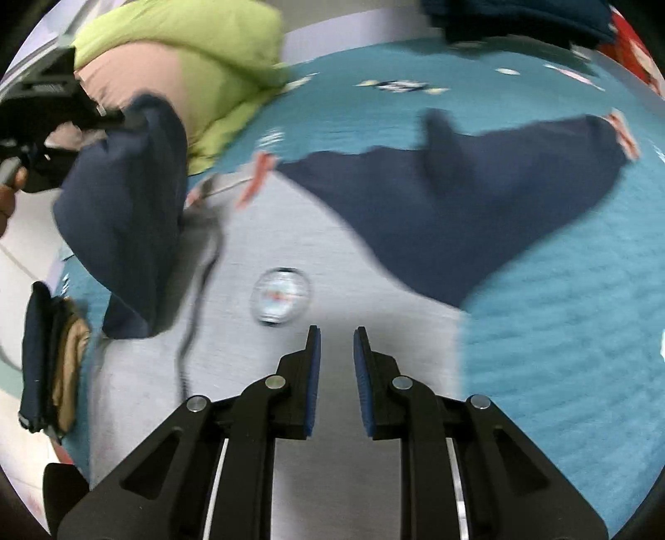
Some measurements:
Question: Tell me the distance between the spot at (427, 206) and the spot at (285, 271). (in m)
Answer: 0.145

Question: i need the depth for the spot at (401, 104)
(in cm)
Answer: 33.8

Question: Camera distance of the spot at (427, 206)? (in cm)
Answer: 21.6

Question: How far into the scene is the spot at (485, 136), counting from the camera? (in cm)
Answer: 24.2

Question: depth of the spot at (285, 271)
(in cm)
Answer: 23.6

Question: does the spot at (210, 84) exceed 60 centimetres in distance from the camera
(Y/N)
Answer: N

